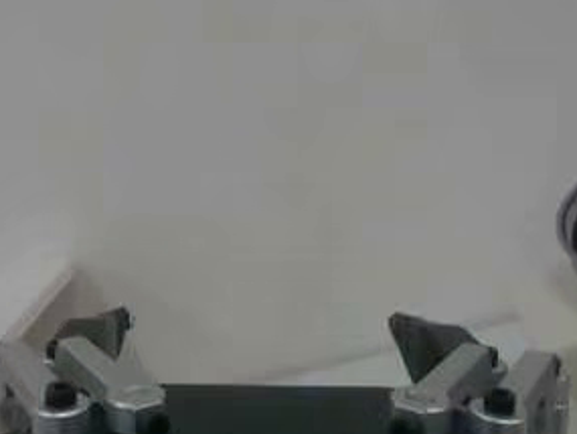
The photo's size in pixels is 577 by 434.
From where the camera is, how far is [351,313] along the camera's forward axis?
0.770 metres

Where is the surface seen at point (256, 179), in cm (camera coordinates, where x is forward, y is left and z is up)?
(73.5, 3.7, 4.2)

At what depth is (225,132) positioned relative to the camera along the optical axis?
72.2 cm

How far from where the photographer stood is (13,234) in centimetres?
77.3

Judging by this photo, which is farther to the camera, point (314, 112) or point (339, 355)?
point (339, 355)

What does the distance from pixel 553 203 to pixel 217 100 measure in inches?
14.62

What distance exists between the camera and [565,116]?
693 mm

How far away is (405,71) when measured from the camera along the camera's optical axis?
2.267 ft

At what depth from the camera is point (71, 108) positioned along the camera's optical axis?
28.56 inches

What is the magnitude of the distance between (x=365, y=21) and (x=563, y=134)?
0.234m

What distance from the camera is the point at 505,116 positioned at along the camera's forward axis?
69.7 centimetres

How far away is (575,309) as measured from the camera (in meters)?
0.371

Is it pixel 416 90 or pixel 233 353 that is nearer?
pixel 416 90

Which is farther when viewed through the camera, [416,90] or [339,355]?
[339,355]

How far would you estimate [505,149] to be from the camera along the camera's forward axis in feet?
2.320

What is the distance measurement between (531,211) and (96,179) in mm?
477

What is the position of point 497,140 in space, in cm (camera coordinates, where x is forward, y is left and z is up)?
(70.6, -21.5, 8.0)

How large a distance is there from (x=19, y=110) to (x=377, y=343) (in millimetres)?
484

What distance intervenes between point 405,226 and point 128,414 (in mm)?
606

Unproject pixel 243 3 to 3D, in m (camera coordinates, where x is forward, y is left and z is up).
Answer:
(0.680, 0.047, 0.224)

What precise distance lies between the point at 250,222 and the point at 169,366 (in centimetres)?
20.7
